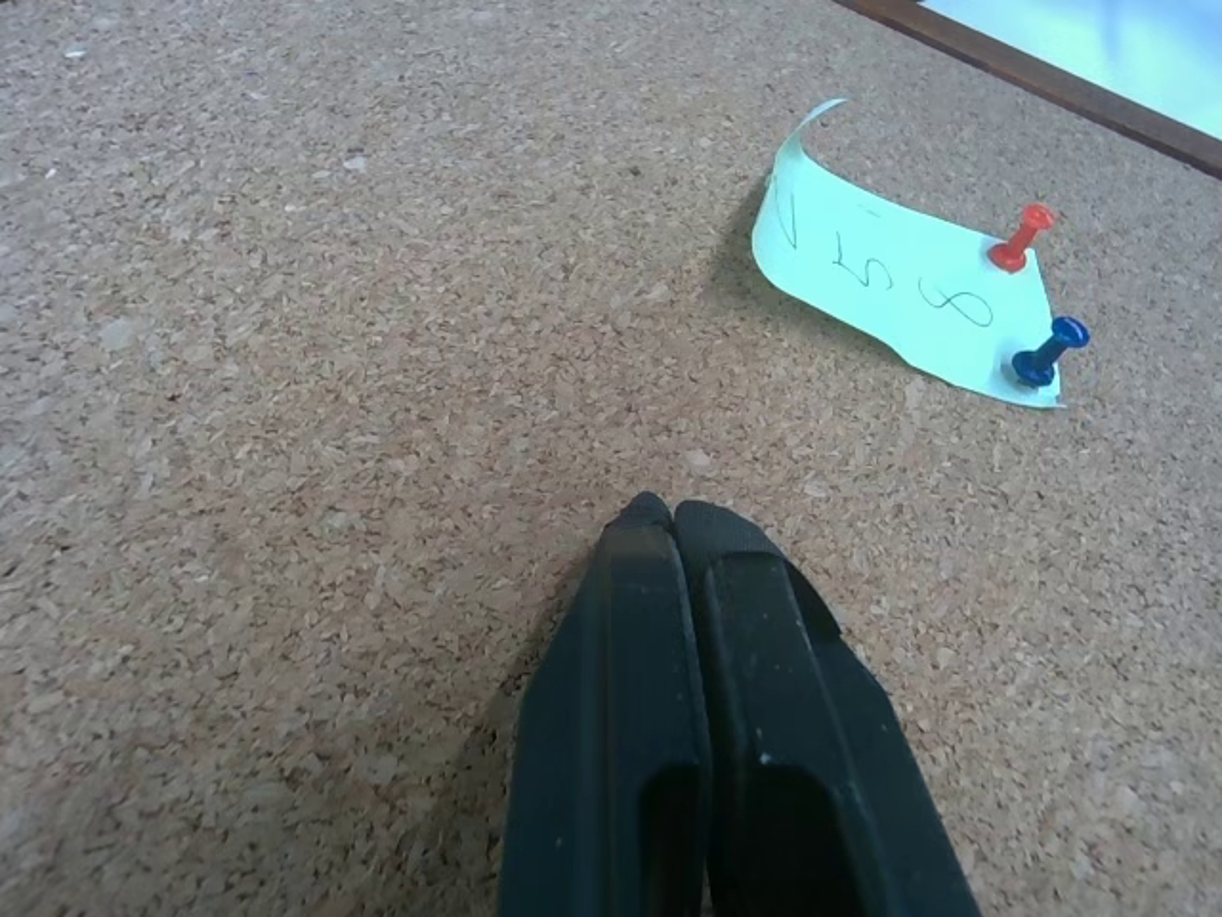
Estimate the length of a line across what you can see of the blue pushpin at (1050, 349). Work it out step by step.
Real size ~ 1.4 cm
Opposite edges: (1020, 380), (1080, 321)
Size in the image = sqrt((1080 - 1020)**2 + (380 - 321)**2) = 84 px
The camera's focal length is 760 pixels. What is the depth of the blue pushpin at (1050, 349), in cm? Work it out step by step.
Depth = focal length * real size / size in the image = 760 * 1.4 / 84 = 12.7 cm
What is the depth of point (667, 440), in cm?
11.9
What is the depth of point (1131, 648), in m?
0.114
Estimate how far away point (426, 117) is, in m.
0.152
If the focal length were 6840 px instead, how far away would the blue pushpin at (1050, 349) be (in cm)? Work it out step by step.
Depth = focal length * real size / size in the image = 6840 * 1.4 / 84 = 114.0 cm
